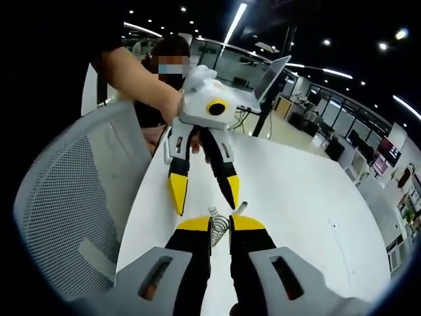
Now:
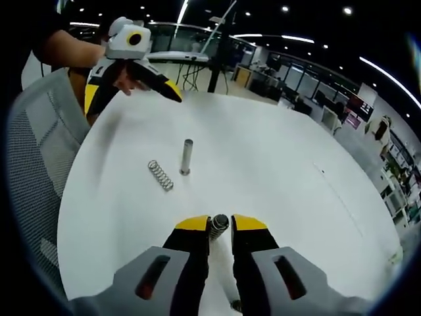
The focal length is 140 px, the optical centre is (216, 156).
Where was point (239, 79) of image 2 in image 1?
[279, 109]
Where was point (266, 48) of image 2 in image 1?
[307, 79]
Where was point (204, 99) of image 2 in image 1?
[251, 146]
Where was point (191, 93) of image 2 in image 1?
[240, 138]
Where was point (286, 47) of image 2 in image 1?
[326, 81]
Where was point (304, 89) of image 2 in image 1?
[340, 126]
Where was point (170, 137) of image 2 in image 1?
hidden
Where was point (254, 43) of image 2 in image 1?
[296, 73]
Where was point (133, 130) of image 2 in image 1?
[193, 172]
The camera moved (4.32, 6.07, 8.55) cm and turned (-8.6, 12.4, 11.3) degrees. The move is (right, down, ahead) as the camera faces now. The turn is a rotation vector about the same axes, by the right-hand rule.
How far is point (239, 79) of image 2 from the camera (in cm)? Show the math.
Match in image 1: (279, 109)
Lens distortion: too large to triangulate
Estimated depth ≈ 438.5 cm
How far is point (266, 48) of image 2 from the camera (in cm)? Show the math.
Match in image 1: (307, 79)
Lens distortion: too large to triangulate
Estimated depth ≈ 436.3 cm
